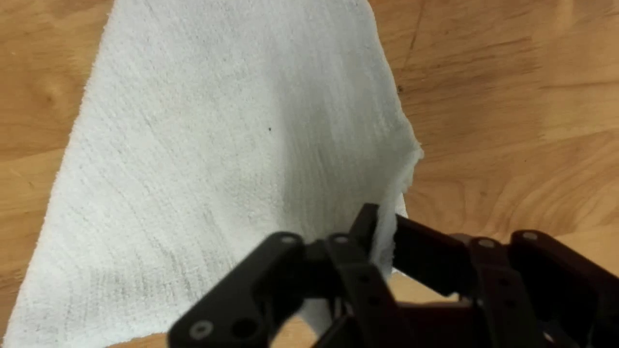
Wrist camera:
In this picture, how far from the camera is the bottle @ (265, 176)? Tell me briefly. I don't see the bottle anywhere in the frame.
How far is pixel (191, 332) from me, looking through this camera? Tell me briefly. The image puts pixel (191, 332) at a depth of 83 millimeters.
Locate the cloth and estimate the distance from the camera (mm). (208, 145), 237 millimeters
